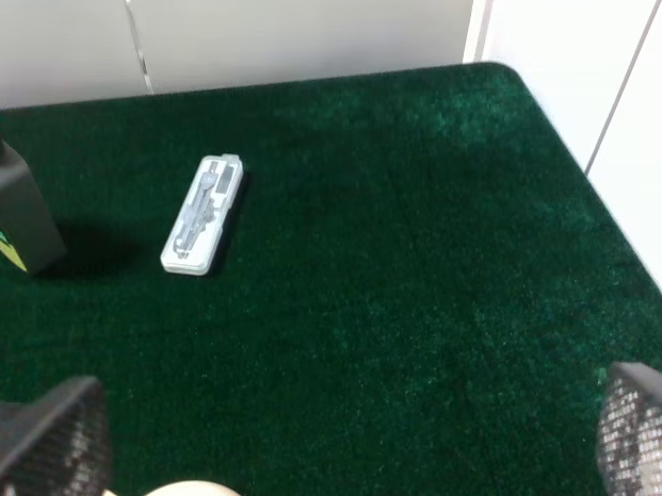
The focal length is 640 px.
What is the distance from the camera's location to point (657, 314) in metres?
0.476

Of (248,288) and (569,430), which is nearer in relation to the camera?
(569,430)

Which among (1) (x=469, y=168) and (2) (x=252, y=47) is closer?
(1) (x=469, y=168)

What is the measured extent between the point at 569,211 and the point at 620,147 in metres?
0.069

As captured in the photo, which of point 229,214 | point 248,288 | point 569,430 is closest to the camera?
point 569,430

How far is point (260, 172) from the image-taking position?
0.582m

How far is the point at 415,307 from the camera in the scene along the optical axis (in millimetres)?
482

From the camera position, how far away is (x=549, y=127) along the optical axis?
2.046 ft

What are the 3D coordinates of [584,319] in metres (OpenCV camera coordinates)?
(0.186, 0.053, 0.474)

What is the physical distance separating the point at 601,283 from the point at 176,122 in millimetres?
409

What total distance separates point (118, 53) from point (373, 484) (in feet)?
1.783

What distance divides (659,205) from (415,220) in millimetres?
190

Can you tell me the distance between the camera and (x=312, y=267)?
1.665 feet

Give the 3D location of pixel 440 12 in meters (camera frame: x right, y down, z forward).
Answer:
(0.126, -0.270, 0.742)

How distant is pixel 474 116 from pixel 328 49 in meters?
0.209

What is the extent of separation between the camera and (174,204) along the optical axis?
1.812 ft

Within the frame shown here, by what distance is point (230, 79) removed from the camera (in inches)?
29.78

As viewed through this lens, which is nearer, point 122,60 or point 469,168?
point 469,168

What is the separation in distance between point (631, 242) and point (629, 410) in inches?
18.95

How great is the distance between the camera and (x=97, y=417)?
0.390 feet

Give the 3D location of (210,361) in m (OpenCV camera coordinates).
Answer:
(-0.084, 0.079, 0.450)

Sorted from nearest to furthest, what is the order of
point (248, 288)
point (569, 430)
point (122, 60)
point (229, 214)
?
point (569, 430) < point (248, 288) < point (229, 214) < point (122, 60)

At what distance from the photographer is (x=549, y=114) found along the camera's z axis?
0.653 m
